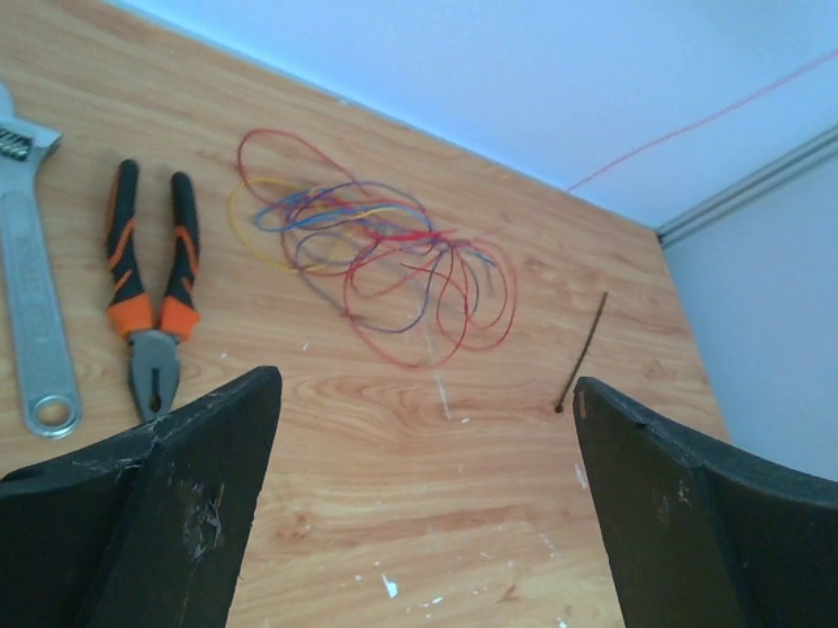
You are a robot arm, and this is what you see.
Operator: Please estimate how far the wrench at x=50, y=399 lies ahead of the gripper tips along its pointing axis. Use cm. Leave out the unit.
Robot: 6.4
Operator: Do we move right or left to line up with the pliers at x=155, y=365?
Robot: left
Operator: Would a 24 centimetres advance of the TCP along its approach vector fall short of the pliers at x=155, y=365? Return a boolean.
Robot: False
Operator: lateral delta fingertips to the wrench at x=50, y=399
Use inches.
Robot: left by 8.5
